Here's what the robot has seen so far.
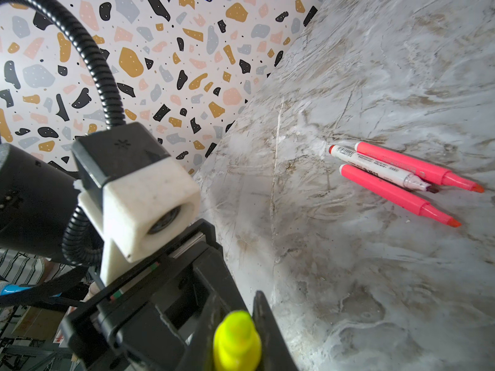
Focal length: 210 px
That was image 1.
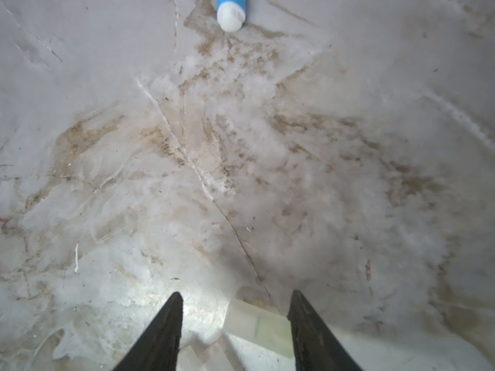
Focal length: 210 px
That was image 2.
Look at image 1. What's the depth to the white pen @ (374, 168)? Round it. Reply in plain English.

The photo places the white pen @ (374, 168) at a depth of 24 cm.

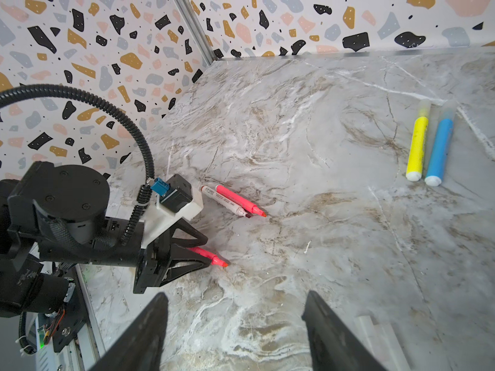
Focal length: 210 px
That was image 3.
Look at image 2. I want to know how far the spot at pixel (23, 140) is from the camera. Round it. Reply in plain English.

Seen from the camera, the spot at pixel (23, 140) lies at a depth of 14 cm.

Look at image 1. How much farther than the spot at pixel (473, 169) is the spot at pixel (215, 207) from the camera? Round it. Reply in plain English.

The spot at pixel (215, 207) is more remote from the camera than the spot at pixel (473, 169) by 27 cm.

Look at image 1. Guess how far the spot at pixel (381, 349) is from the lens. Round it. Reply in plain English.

The distance between the lens and the spot at pixel (381, 349) is 18 cm.

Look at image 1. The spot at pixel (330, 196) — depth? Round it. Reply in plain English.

The scene depth at the spot at pixel (330, 196) is 28 cm.

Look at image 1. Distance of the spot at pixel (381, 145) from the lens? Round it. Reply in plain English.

The camera's distance to the spot at pixel (381, 145) comes out to 27 cm.

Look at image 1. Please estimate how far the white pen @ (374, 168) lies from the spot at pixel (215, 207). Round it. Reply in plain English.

The distance of the white pen @ (374, 168) from the spot at pixel (215, 207) is about 32 cm.

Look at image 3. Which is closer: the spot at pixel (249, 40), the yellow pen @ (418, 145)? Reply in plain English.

Of the spot at pixel (249, 40) and the yellow pen @ (418, 145), the camera is closer to the yellow pen @ (418, 145).

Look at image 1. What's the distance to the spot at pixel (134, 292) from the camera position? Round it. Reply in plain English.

Relative to the camera, the spot at pixel (134, 292) sits at a depth of 12 cm.

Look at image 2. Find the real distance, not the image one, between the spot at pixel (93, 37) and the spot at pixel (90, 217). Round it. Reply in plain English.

Measured in 3D, the distance from the spot at pixel (93, 37) to the spot at pixel (90, 217) is 11 cm.

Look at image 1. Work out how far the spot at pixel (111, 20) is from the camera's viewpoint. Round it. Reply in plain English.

The camera is separated from the spot at pixel (111, 20) by 50 cm.

